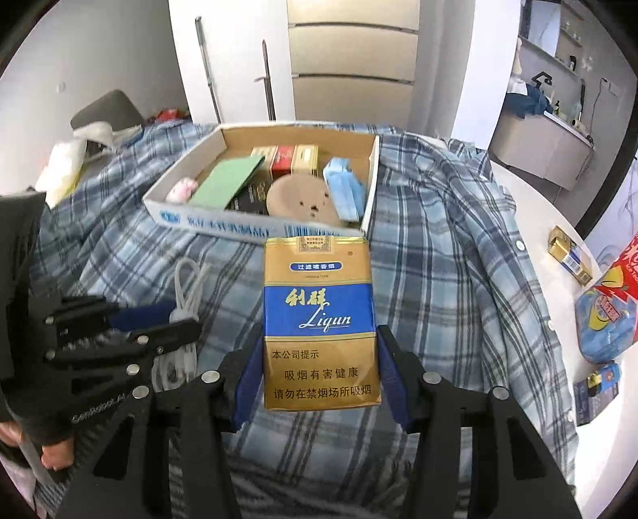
How much extra distance from the camera does pixel (447, 143) have compared with pixel (136, 208)? Round it. -> about 9 centimetres
How much extra distance from the camera does pixel (182, 109) have compared with pixel (276, 69)? Round it. -> about 141 centimetres
How much extra distance from the camera does pixel (250, 215) have compared with pixel (345, 336)? Round it. -> about 9 centimetres
What's the range from the camera to pixel (404, 454)? Round it. -> about 12 centimetres
Taking depth into account, what's the distance between pixel (447, 143) and pixel (276, 69)? Round it. -> about 113 centimetres
How distant is pixel (136, 208) from pixel (250, 215)? Round it. -> about 22 centimetres
